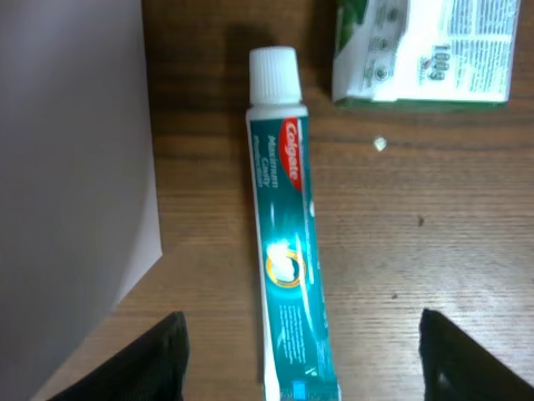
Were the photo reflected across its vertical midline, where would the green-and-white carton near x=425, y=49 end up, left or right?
Left.
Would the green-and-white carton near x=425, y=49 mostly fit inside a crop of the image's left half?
No.
